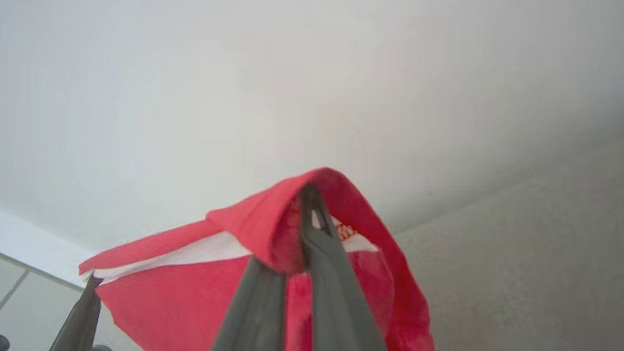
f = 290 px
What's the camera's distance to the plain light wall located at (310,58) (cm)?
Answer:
It's 40.3 centimeters away.
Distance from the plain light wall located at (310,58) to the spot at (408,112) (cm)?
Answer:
I'd say 16.2 centimeters.
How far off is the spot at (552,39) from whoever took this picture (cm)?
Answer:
About 33.2 centimeters from the camera.
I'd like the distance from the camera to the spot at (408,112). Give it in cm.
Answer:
The depth is 42.0 centimeters.
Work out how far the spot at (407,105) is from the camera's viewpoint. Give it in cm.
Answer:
The depth is 41.4 centimeters.
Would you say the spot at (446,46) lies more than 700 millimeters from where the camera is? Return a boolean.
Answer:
False
